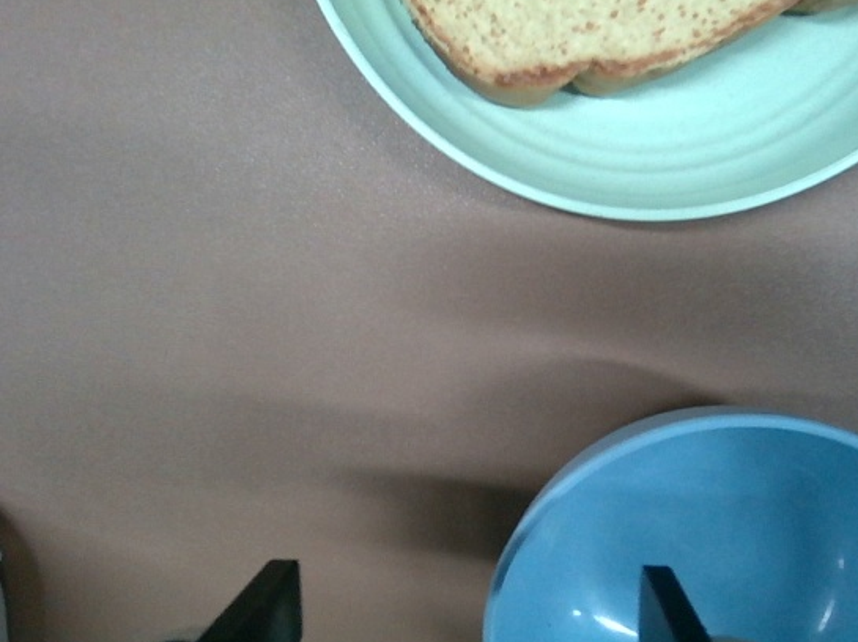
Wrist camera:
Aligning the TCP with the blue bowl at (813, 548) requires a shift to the right.
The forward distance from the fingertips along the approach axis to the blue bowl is 3.8 centimetres.
